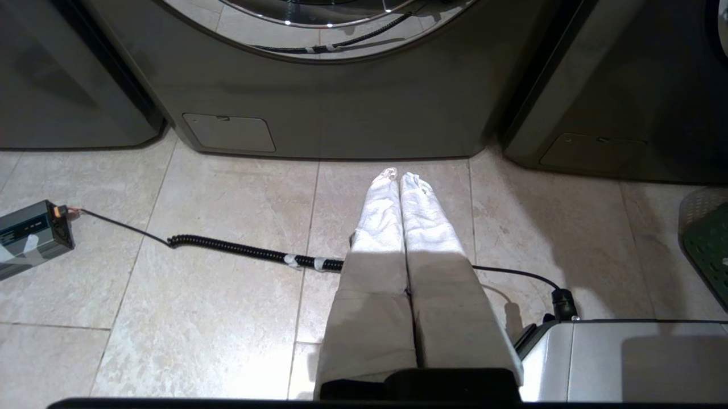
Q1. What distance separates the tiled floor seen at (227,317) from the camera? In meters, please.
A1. 0.694 m

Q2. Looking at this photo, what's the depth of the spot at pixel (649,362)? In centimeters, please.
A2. 43.5 cm

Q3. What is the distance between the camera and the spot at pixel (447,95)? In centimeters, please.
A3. 64.5 cm

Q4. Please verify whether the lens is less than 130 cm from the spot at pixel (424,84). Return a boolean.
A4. true

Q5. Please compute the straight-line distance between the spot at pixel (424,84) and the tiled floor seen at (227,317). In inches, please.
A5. 21.4 in

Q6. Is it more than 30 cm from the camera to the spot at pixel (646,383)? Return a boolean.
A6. true

